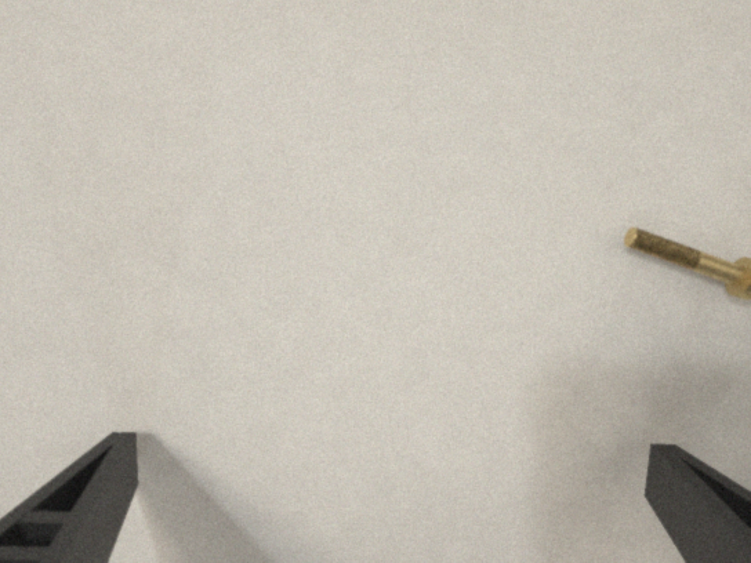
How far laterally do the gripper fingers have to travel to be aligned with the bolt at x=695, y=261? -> Close to 4.0 centimeters to the right.
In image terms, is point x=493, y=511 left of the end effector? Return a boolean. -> False
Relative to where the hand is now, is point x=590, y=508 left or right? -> Going by the photo, right.
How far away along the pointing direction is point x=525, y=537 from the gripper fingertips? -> About 0.5 centimeters, forward only.
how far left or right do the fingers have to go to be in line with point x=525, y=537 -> Should be 2.2 centimeters to the right.
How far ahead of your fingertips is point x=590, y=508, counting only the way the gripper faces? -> I'd say 0.5 centimeters.
